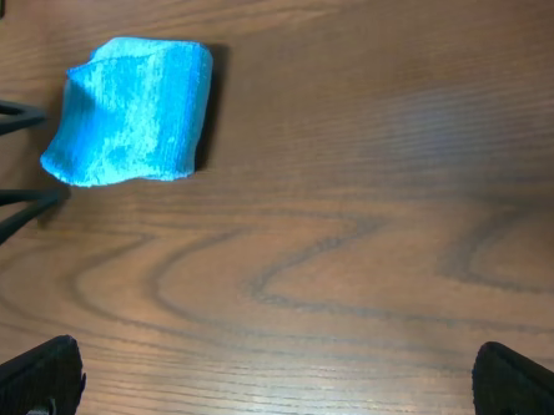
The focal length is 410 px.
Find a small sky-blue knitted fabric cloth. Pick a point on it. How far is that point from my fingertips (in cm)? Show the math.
Where the fingertips would meet: pixel (272, 371), depth ≈ 9.5 cm
Small sky-blue knitted fabric cloth: pixel (125, 138), depth ≈ 34.0 cm
Ahead = object depth - fingertip depth = 34.0 - 9.5 = 24.5 cm
Right of the fingertips ≈ -12.4 cm
Down from the fingertips ≈ -10.5 cm
Straight-line distance = sqrt(ahead^2 + right^2 + down^2) = sqrt(24.5^2 + (-12.4)^2 + (-10.5)^2) = 29.4 cm
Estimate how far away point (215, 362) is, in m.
0.301
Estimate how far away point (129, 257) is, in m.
0.355
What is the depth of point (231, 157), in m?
0.337
